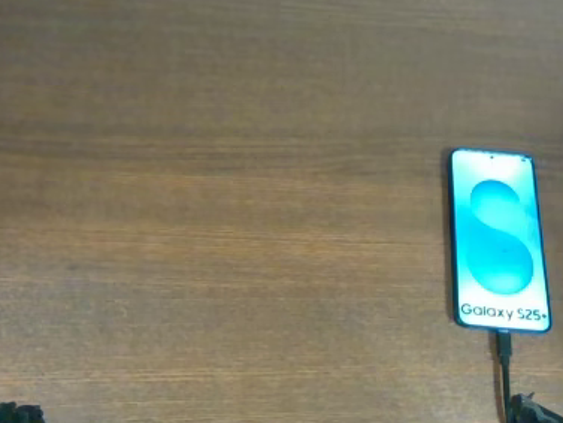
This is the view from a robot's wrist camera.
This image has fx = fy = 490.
Edge to edge, the phone spans 3 inches.
